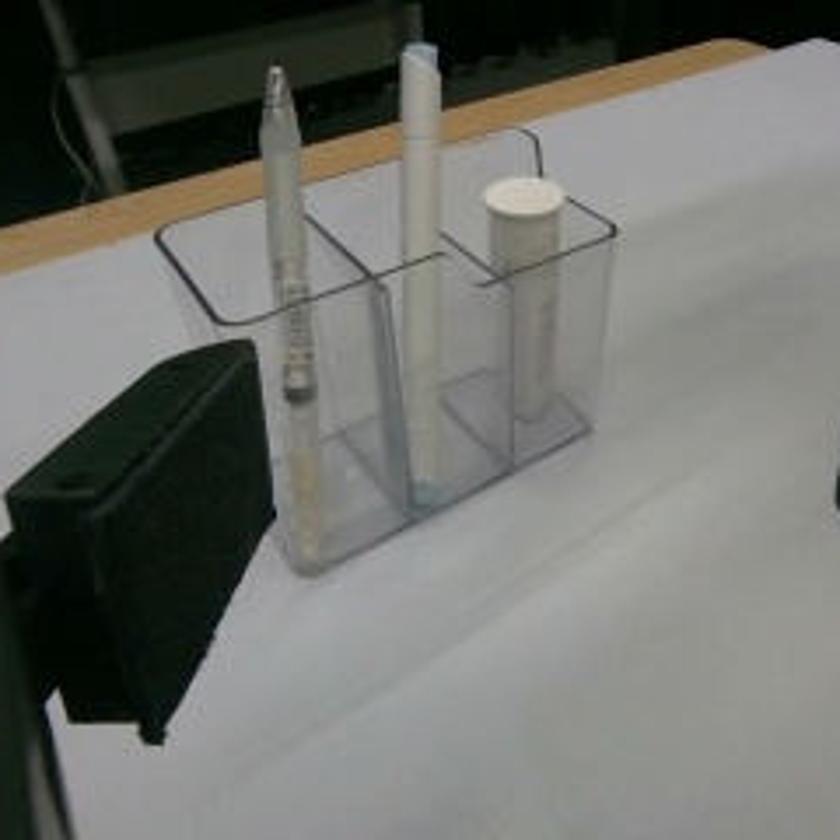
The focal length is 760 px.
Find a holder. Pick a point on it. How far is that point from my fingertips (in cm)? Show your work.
Where the fingertips would meet: at (570, 463), depth ≈ 11.2 cm
Holder: at (344, 442), depth ≈ 22.1 cm
Ahead = object depth − fingertip depth = 22.1 − 11.2 = 10.9 cm
Right of the fingertips ≈ -5.5 cm
Down from the fingertips ≈ 0.1 cm
Total distance = √(ahead² + right² + down²) = √(10.9² + (-5.5)² + 0.1²) = 12.2 cm
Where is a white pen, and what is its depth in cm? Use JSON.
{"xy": [281, 124], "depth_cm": 21.8}
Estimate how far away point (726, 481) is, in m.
0.28
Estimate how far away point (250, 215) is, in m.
0.23
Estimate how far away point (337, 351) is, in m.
0.20
